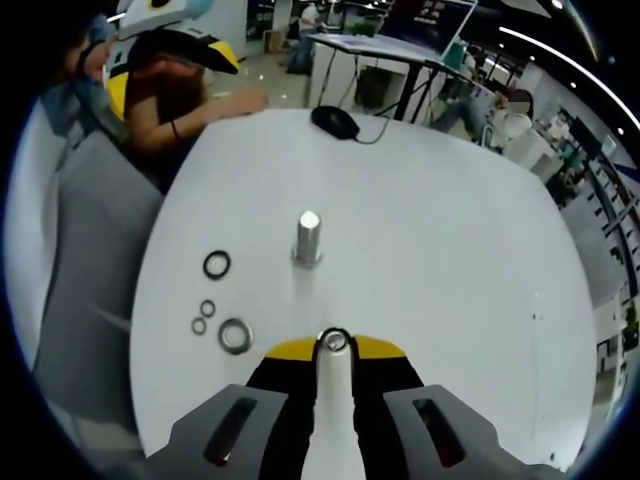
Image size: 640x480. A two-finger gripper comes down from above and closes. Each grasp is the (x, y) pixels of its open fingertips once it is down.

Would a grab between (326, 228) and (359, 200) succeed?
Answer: No

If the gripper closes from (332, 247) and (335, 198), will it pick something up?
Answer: No

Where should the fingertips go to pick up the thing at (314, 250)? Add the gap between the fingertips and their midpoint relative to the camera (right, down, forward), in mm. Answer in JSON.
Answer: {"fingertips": [[288, 233], [328, 246]], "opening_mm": 40, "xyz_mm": [-19, -4, 196]}

